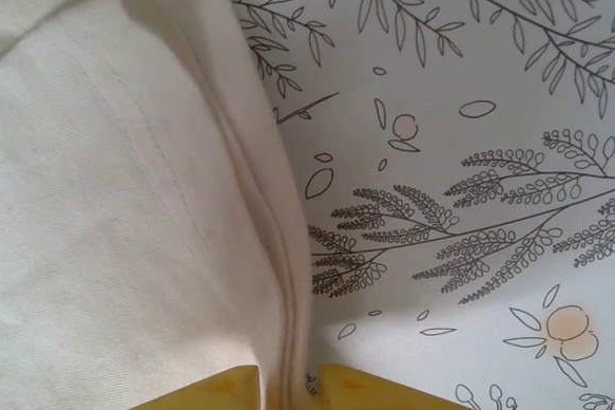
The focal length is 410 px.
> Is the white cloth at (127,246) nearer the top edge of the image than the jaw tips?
yes
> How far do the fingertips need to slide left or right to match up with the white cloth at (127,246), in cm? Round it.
left by 4 cm
